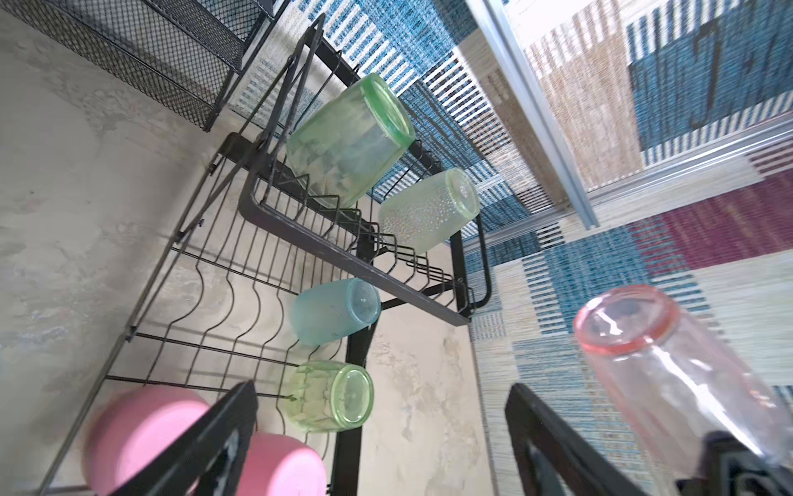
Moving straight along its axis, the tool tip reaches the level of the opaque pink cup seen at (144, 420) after 0.057 m.
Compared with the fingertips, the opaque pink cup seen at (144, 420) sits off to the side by 0.158 m left.
